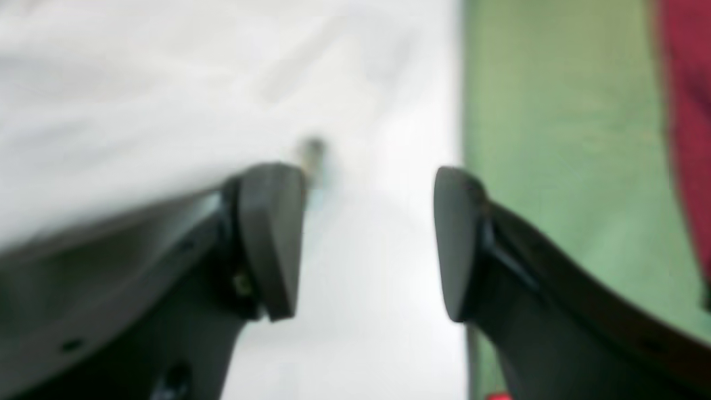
the point at <57, 16> distance from lens (centimetres) ... 21.5
the point at <320, 338> observed depth (centimetres) ... 22.6
3D dist the point at <57, 16> to the point at <212, 51> (centimetres) ... 8.3
